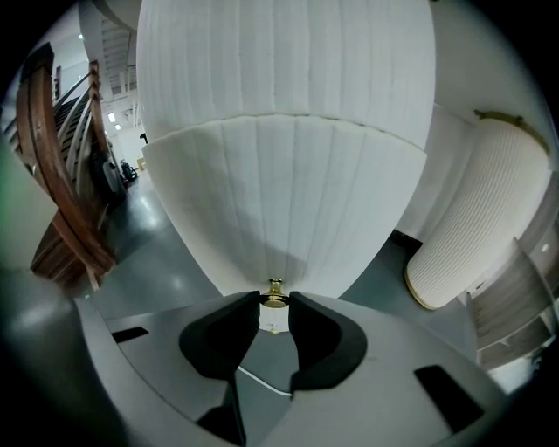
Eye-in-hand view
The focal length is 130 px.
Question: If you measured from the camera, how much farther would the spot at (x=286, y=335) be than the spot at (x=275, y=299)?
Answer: Along the optical axis, the spot at (x=286, y=335) lies beyond the spot at (x=275, y=299) by 203 millimeters.

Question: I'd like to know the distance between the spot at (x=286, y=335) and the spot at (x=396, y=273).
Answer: The Euclidean distance from the spot at (x=286, y=335) to the spot at (x=396, y=273) measures 540 millimeters.

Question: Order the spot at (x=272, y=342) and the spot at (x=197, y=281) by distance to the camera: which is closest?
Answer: For the spot at (x=272, y=342) versus the spot at (x=197, y=281), closer to the camera is the spot at (x=272, y=342).

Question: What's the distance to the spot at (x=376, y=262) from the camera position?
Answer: The spot at (x=376, y=262) appears at a camera distance of 517 millimeters.

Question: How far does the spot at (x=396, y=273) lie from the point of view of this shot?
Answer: From the viewpoint of this photo, the spot at (x=396, y=273) is 460 millimeters away.

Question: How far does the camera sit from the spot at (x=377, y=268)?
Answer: The z-distance from the camera to the spot at (x=377, y=268) is 494 millimeters.

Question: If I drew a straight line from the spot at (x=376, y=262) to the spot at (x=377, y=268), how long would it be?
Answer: The distance of the spot at (x=376, y=262) from the spot at (x=377, y=268) is about 33 millimeters.

